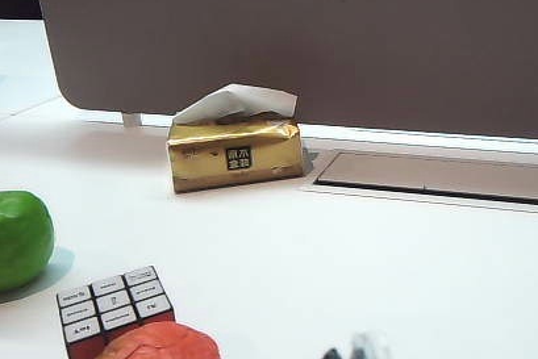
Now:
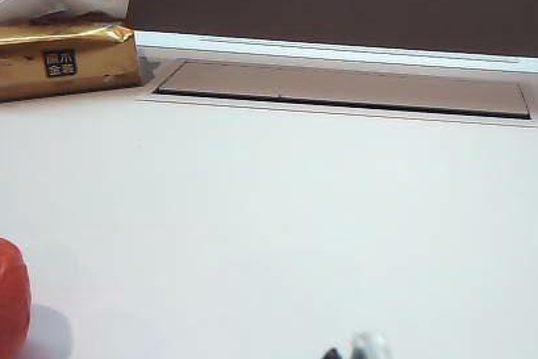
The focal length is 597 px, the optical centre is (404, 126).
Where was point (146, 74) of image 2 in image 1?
[307, 165]
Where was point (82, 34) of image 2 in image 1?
[256, 133]
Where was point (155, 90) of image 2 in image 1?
[315, 181]
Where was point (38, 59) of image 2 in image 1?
[221, 155]
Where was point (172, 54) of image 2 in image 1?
[330, 145]
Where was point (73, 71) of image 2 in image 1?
[248, 165]
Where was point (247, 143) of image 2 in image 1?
[398, 237]
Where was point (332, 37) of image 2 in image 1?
[473, 129]
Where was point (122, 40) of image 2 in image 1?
[290, 136]
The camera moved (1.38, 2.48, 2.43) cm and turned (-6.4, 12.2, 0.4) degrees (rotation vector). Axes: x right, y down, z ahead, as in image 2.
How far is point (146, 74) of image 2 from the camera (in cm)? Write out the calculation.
Same point in image 1: (307, 165)
Lens distortion: small
Without the rotation = (307, 165) rotated by (6.4, -12.2, -0.4) degrees = (170, 99)
Disparity in y = 99 - 74 = 25 px
Pixels from centre = 99 - 126 = -27 px
Depth = (focal length × move down - pixels from centre × move ahead) / disparity = (597 × 2.48 - (-27) × 2.43) / 25 = (1480.56 - (-65.61)) / 25 = 1546.17 / 25 = 61.8 cm
